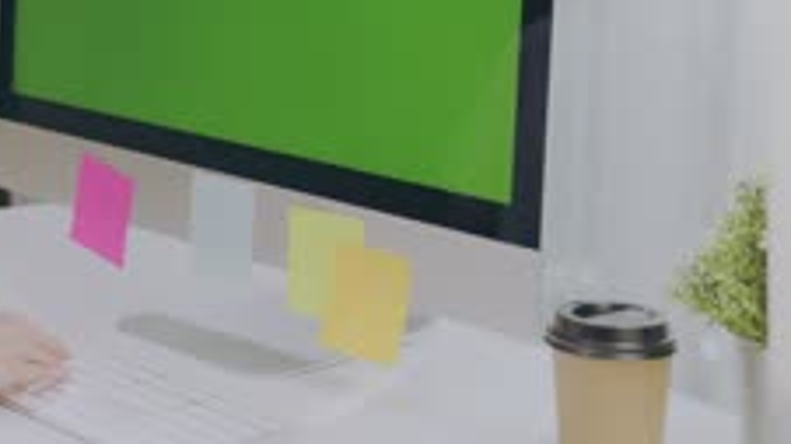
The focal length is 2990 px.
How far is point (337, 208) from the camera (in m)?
2.483
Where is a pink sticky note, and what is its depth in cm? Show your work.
Position in the image: (103, 208)
Edge pixels: (99, 159), (113, 263)
Size in pixels = sqrt((113 - 99)**2 + (263 - 159)**2) = 105 px
Real size ~ 9.7 cm
Distance = focal length * real size / size in pixels = 2990 * 9.7 / 105 = 276.2 cm
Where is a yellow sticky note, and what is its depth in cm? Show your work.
Position in the image: (369, 305)
Edge pixels: (365, 358), (372, 249)
Size in pixels = sqrt((372 - 365)**2 + (358 - 249)**2) = 109 px
Real size ~ 8.8 cm
Distance = focal length * real size / size in pixels = 2990 * 8.8 / 109 = 241.4 cm
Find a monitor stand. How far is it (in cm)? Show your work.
Position in the image: (232, 344)
Edge pixels: (120, 330), (425, 326)
Size in pixels = sqrt((425 - 120)**2 + (330 - 326)**2) = 305 px
Real size ~ 26.4 cm
Distance = focal length * real size / size in pixels = 2990 * 26.4 / 305 = 258.8 cm
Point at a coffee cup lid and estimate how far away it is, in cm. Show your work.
Position in the image: (610, 330)
Edge pixels: (551, 326), (673, 340)
Size in pixels = sqrt((673 - 551)**2 + (340 - 326)**2) = 123 px
Real size ~ 9.0 cm
Distance = focal length * real size / size in pixels = 2990 * 9.0 / 123 = 218.8 cm
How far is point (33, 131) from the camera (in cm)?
286.2
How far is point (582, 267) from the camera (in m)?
3.457
